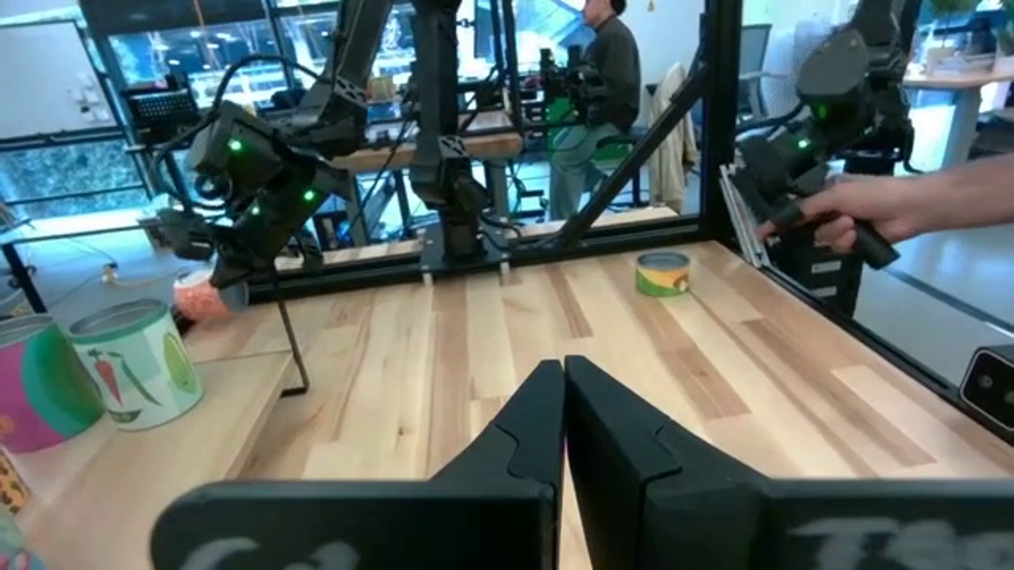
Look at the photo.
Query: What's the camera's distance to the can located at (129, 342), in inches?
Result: 14.1in.
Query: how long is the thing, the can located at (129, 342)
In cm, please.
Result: 9.5cm.
